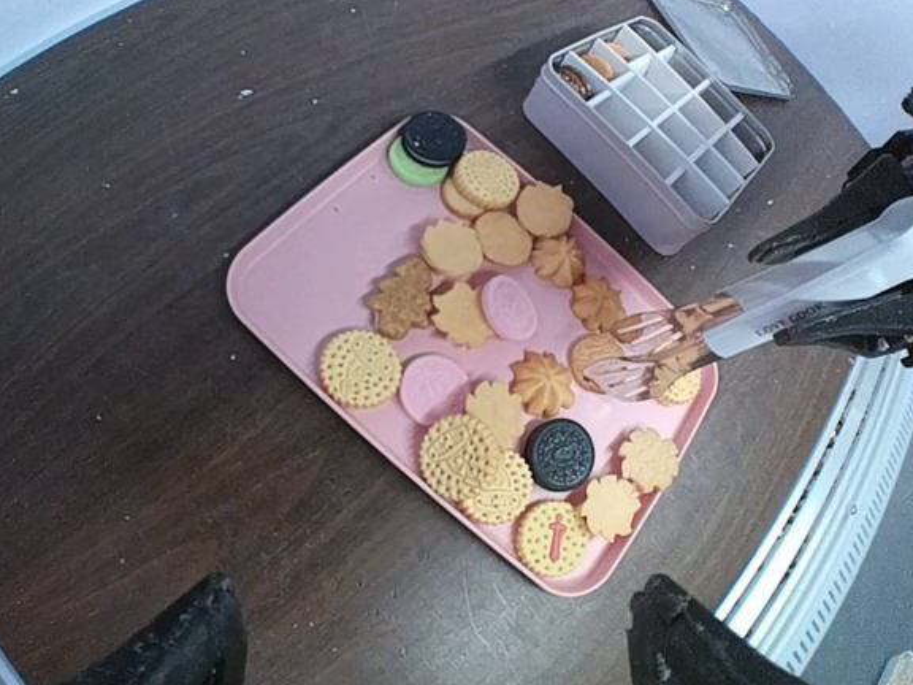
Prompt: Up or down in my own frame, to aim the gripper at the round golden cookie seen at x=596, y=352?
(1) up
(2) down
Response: (2)

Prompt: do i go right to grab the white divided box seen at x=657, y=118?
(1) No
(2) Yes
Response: (2)

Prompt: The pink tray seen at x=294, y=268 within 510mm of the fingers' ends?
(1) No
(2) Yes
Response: (2)

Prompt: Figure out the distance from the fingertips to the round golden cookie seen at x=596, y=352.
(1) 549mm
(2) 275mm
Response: (2)

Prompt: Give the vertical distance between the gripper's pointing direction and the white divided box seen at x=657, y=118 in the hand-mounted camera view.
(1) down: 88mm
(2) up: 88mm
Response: (2)

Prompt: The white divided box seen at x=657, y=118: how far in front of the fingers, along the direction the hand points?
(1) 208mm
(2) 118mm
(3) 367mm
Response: (3)

